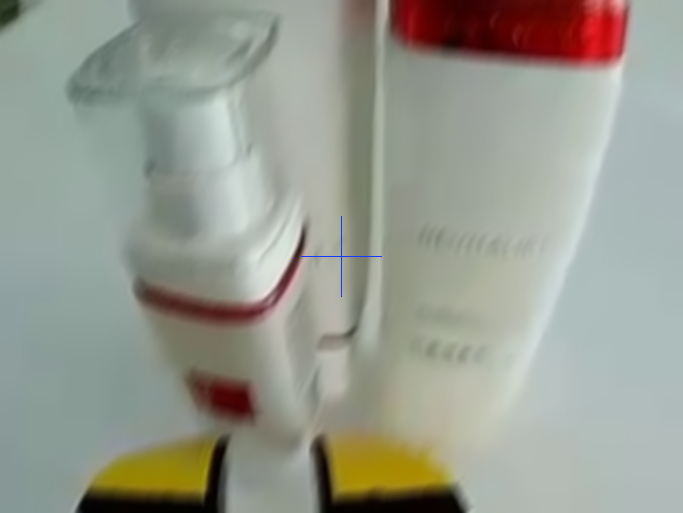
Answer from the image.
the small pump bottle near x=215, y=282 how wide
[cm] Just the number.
3.0
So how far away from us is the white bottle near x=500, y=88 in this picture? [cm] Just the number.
7.1
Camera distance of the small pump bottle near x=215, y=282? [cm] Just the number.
8.6
